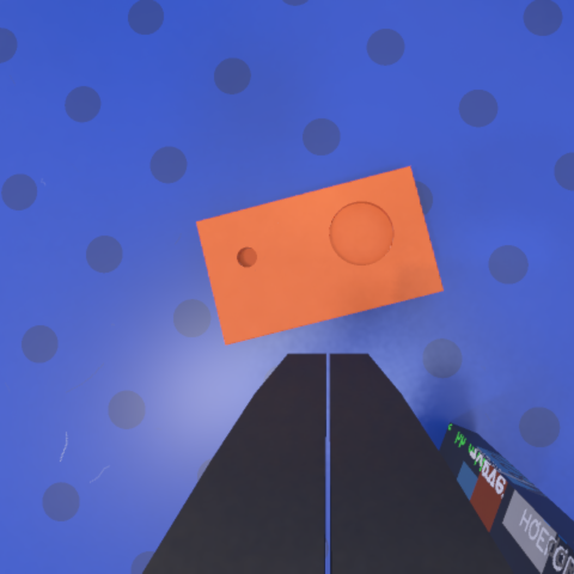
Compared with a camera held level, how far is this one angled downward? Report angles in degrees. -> 83
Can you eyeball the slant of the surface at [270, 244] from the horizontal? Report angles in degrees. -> 0
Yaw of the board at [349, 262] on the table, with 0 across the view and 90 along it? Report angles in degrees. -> 14
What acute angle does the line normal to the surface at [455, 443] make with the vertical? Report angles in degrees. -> 90
